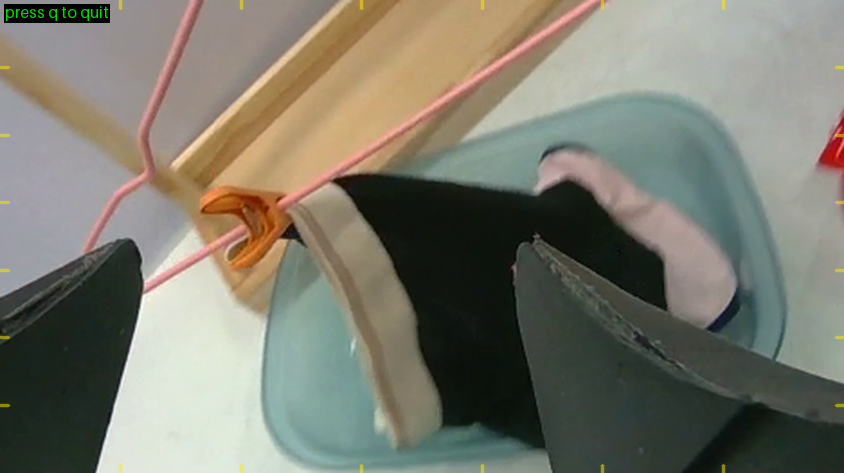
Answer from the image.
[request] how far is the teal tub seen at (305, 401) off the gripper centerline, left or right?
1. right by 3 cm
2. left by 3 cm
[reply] 2. left by 3 cm
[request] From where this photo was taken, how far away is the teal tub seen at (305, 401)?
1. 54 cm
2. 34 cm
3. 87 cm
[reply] 1. 54 cm
